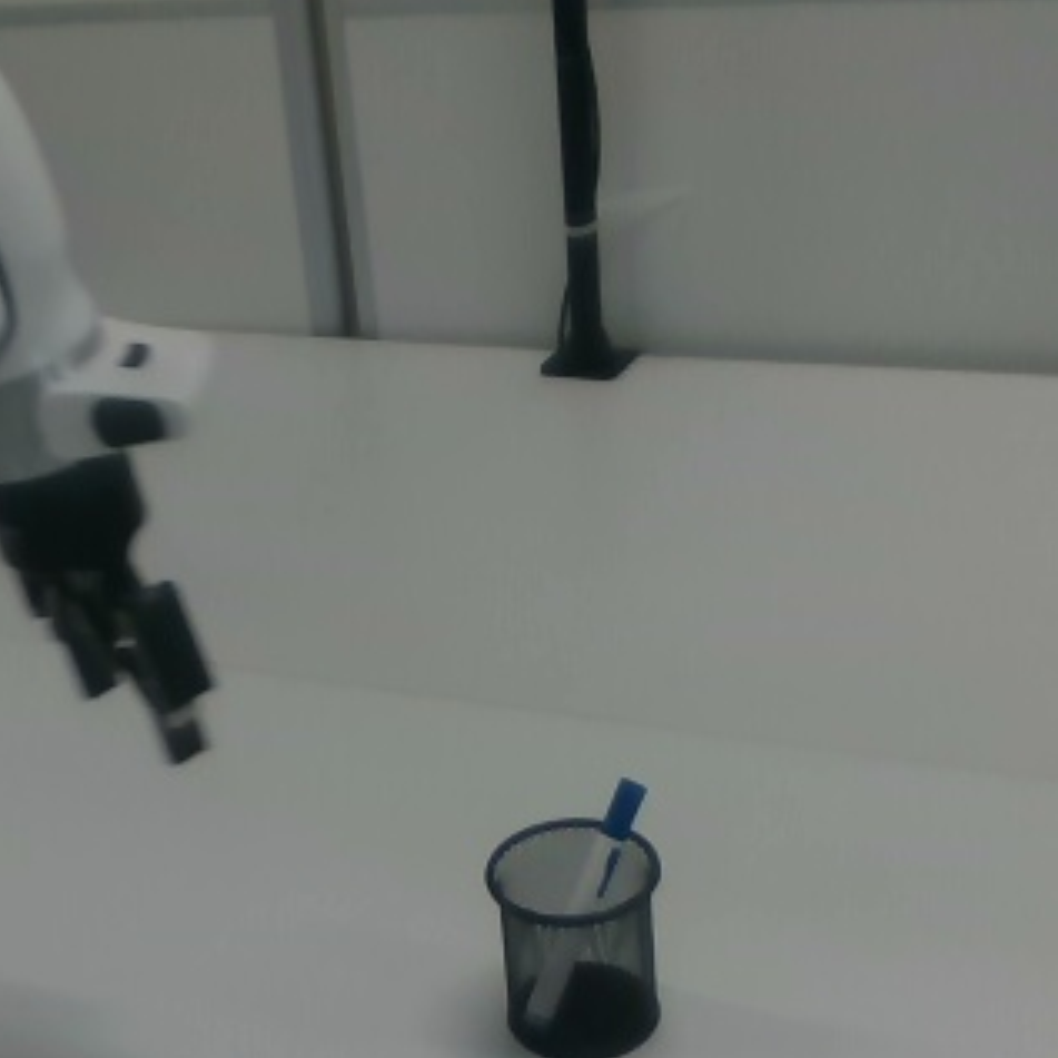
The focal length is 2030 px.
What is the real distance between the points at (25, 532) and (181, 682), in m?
0.10
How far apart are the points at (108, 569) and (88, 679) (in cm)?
12.7
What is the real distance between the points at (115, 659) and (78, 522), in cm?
7.2
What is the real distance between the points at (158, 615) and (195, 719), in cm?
7.0
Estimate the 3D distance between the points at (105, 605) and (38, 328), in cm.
13.9
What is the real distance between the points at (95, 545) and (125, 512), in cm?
2.2
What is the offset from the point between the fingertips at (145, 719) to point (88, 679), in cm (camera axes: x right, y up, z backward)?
-3.1, 2.2, -2.4
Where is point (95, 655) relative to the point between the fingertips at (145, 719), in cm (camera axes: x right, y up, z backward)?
-2.8, 3.4, -2.0
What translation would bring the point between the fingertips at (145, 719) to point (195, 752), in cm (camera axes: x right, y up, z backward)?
2.8, -1.8, 4.4
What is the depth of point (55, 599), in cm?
98.8
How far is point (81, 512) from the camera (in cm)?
92.4
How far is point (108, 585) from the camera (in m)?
0.94
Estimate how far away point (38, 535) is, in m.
0.93
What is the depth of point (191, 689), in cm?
95.2
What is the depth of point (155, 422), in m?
0.88
